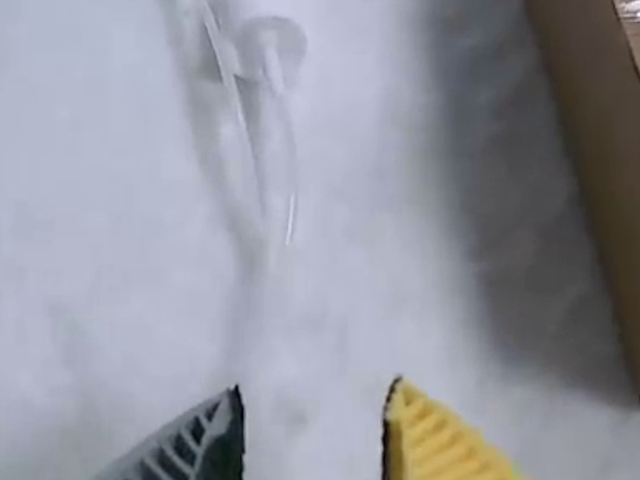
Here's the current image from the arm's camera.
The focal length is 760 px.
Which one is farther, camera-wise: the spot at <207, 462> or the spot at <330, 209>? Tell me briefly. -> The spot at <330, 209> is more distant.
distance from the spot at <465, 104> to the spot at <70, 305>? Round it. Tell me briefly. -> They're about 12 centimetres apart.
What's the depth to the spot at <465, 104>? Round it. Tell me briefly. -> Looks like 21 centimetres.
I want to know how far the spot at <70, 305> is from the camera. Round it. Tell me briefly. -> The depth is 18 centimetres.
